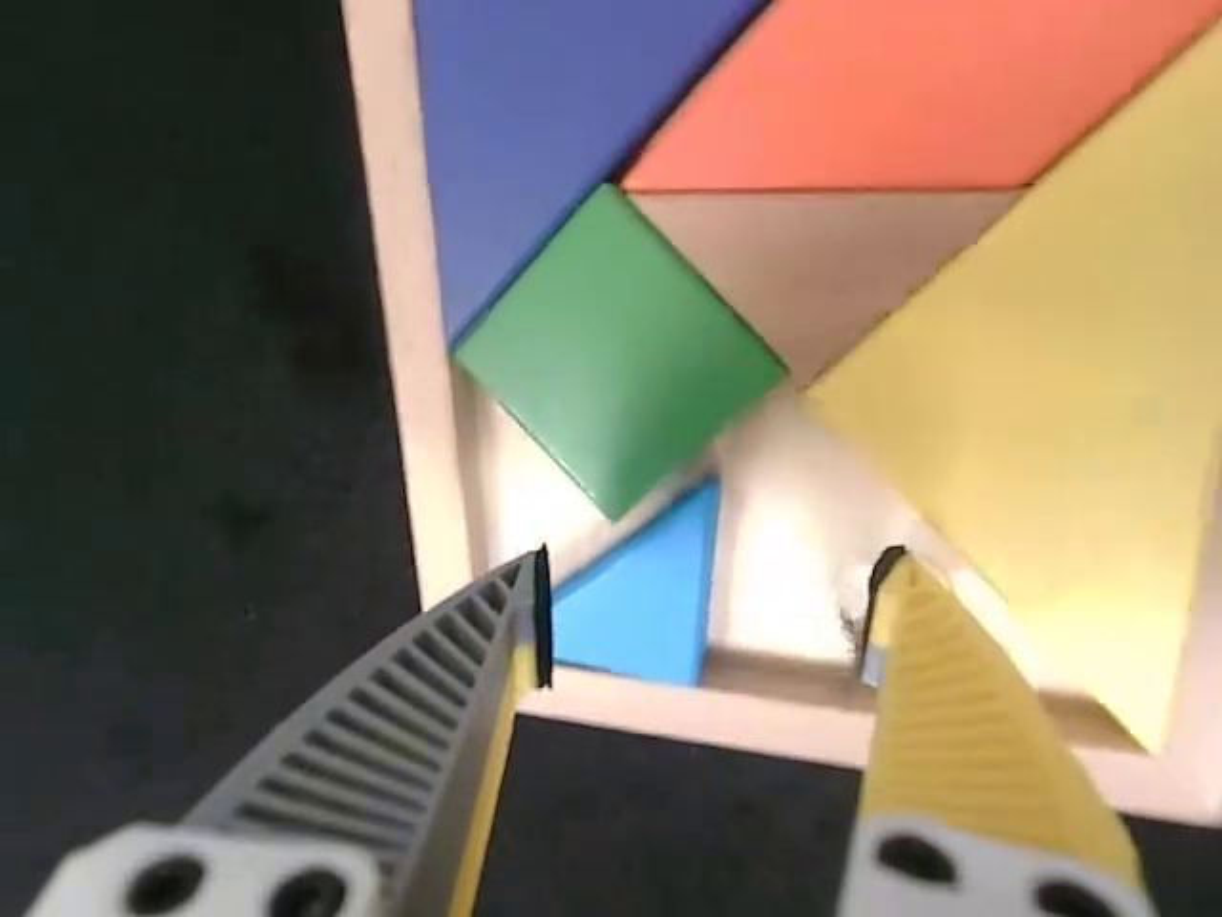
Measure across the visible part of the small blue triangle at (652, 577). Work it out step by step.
Real span ≈ 2.2 cm
Endpoints: (580, 571), (709, 583)
Span in pixels = sqrt((709 - 580)^2 + (583 - 571)^2) = 130 px
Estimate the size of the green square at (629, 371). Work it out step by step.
Real span ≈ 3.8 cm
Endpoints: (530, 266), (703, 449)
Span in pixels = sqrt((703 - 530)^2 + (449 - 266)^2) = 252 px
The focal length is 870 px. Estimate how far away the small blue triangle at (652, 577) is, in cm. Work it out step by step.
Distance = focal length * real span / span in pixels = 870 * 2.2 / 130 = 14.7 cm
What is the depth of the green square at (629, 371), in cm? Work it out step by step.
Distance = focal length * real span / span in pixels = 870 * 3.8 / 252 = 13.1 cm
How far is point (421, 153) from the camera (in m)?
0.129
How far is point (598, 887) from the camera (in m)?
0.165
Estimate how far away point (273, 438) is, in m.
0.156
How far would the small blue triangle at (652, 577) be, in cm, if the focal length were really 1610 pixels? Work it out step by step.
Distance = focal length * real span / span in pixels = 1610 * 2.2 / 130 = 27.2 cm
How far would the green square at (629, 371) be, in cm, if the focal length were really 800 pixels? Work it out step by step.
Distance = focal length * real span / span in pixels = 800 * 3.8 / 252 = 12.1 cm
